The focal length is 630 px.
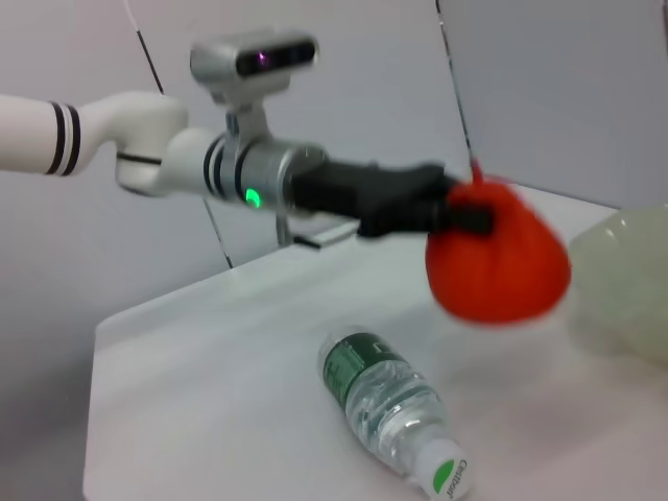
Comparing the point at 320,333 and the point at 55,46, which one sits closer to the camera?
the point at 320,333

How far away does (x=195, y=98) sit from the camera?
2.683 feet

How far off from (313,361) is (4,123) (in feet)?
1.047

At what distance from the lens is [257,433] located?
1.672ft

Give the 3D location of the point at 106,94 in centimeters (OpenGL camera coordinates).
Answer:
(-28.8, 19.4, -78.4)

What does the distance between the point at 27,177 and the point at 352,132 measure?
426mm

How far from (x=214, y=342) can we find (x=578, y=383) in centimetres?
38.8

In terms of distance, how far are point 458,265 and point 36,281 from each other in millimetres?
643

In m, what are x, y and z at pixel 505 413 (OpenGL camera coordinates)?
(0.116, -0.114, -0.447)

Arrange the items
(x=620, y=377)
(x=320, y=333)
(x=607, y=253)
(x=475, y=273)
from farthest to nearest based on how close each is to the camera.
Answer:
(x=320, y=333), (x=607, y=253), (x=620, y=377), (x=475, y=273)

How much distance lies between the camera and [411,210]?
382mm

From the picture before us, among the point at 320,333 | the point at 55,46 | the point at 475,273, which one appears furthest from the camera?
the point at 55,46

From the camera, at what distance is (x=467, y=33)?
0.863m

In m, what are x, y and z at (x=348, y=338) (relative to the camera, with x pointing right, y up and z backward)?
(0.005, -0.066, -0.479)

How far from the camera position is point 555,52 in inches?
28.03

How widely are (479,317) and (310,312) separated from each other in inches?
13.58

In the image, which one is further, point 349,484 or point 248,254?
point 248,254

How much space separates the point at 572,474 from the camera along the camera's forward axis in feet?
1.244

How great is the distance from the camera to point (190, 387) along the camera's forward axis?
0.612m

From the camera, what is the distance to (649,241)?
0.541 m

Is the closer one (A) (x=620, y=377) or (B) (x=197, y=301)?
(A) (x=620, y=377)

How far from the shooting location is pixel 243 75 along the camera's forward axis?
40.3cm

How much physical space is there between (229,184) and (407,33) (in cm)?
53.4
